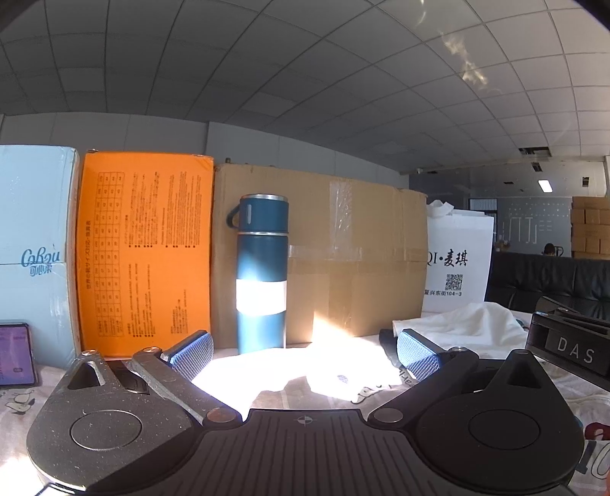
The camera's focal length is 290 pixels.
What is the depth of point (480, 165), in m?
4.465
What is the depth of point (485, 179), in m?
5.063
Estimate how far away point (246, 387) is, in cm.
24.6
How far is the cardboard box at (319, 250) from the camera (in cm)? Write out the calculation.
True span ≈ 27.1 cm
Edges: (318, 339), (321, 174)
Span in the image = √((321 - 318)² + (339 - 174)²) = 165 px
Distance = focal length × true span / span in the image = 290 × 27.1 / 165 = 47.6 cm
